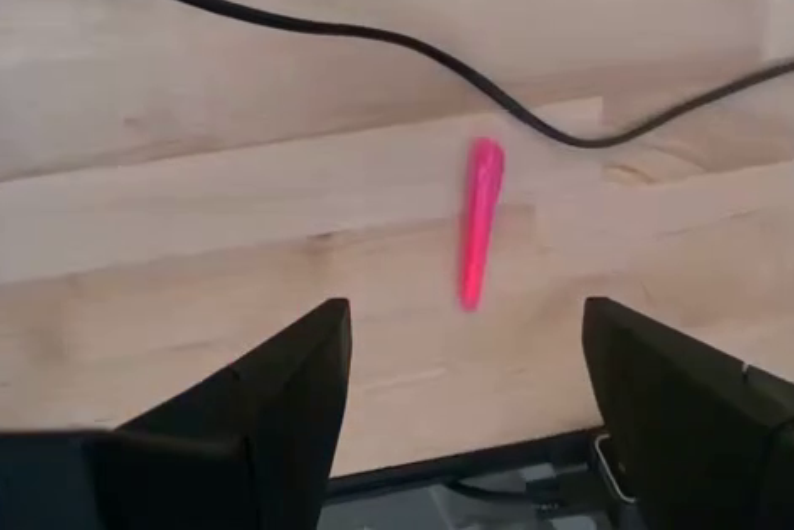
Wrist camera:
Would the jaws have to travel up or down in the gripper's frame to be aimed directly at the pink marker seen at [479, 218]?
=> Down.
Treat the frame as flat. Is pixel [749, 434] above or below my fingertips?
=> Below.
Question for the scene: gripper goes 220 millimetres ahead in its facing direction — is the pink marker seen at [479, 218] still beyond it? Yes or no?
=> No.
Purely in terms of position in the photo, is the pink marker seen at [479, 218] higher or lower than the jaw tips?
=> Higher.
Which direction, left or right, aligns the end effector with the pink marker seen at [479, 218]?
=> Right.
